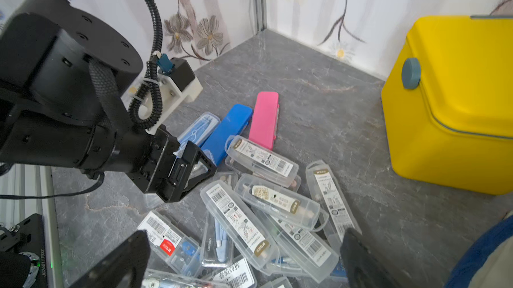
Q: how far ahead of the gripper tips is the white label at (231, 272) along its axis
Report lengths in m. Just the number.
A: 0.096
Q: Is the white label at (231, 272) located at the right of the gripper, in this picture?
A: no
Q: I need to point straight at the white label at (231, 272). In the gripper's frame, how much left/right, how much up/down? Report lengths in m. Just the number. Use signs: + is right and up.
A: (-0.015, -0.193)
